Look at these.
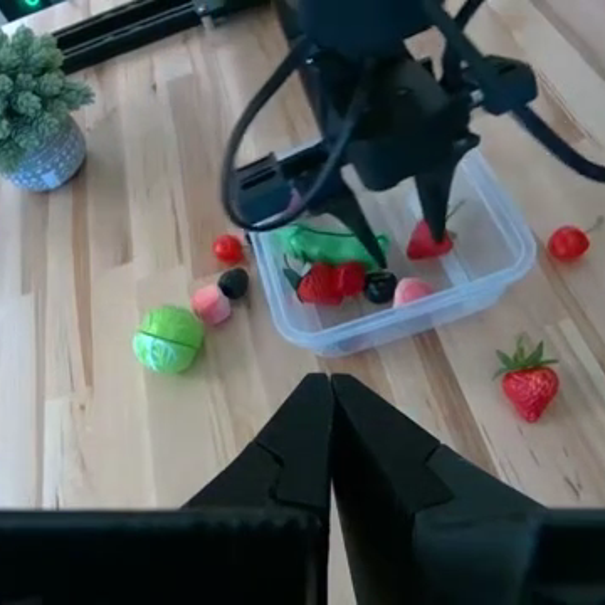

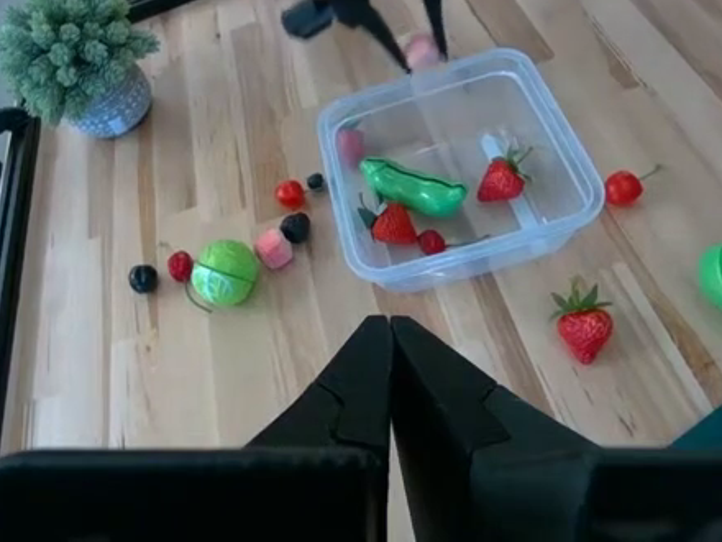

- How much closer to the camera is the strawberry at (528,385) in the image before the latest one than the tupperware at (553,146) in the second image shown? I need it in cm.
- 5.3 centimetres.
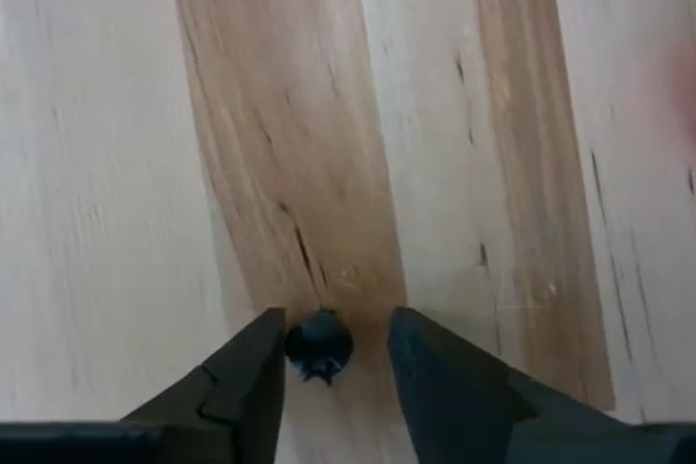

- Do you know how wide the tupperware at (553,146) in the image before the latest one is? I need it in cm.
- 17.3 centimetres.
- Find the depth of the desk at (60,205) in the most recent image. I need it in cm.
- 11.1 centimetres.
